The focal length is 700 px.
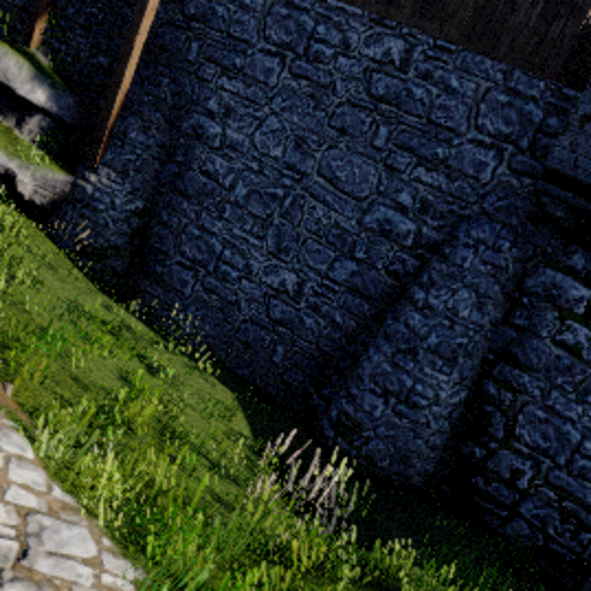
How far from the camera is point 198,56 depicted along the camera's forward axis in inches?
641

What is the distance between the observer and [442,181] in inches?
547

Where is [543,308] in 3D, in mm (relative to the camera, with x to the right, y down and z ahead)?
(4473, 298, 13108)

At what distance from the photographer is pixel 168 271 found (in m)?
16.8

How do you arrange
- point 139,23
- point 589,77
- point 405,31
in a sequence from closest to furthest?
point 589,77 < point 405,31 < point 139,23

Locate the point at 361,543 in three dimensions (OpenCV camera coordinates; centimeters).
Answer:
(94, 362, 996)

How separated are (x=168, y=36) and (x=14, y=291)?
8.48 meters

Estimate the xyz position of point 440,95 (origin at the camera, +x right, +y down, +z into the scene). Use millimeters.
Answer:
(2687, -3700, 13891)

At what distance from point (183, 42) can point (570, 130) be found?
8711 millimetres

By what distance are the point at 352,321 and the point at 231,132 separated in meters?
5.03

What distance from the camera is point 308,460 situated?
12.4 meters

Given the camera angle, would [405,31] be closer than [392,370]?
No

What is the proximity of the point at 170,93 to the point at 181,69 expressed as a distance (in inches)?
24.5

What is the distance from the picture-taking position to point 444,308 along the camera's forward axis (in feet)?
42.5

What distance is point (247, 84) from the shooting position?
15.7 m

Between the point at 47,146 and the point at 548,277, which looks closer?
the point at 548,277

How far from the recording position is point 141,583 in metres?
4.52

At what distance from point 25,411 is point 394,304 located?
27.3 feet

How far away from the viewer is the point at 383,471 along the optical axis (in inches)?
504

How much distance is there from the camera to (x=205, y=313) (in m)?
16.4

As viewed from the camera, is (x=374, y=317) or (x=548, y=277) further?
(x=374, y=317)

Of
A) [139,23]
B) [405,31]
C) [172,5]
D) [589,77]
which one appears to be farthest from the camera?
[172,5]

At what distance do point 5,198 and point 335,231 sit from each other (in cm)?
714
